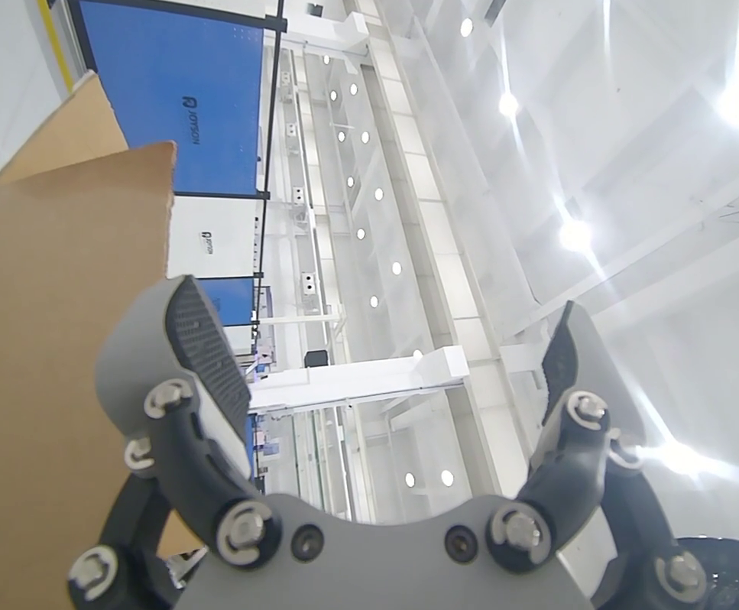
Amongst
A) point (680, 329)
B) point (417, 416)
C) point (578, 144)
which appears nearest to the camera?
point (680, 329)

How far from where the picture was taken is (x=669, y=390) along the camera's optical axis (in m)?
3.958

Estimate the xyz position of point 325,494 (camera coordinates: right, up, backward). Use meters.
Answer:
(-0.912, -3.987, -7.853)

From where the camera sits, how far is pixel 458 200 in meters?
6.975

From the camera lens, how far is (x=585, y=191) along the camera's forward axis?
476.3 centimetres

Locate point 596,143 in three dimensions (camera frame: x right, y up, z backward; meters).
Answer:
(2.974, 2.119, -4.481)

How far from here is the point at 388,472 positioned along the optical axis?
25.547 feet

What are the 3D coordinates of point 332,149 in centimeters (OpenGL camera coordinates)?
(-94.0, 392.5, -901.9)

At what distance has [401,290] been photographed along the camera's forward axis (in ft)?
24.537

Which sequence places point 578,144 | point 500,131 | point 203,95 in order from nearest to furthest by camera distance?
point 203,95, point 578,144, point 500,131

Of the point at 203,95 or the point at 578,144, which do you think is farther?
the point at 578,144

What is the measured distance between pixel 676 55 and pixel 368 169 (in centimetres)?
587.7

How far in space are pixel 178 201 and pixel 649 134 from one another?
197.15 inches

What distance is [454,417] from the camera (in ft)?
22.762

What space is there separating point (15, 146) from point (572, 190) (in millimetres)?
5658

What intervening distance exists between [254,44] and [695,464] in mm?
5610

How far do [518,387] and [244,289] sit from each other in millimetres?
5151

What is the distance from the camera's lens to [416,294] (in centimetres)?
717.9

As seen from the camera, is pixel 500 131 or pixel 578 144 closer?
pixel 578 144

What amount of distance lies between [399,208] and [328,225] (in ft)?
6.506

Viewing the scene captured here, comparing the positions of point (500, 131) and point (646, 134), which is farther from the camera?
point (500, 131)

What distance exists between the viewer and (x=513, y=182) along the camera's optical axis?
588.7 cm

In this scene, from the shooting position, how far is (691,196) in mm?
3584
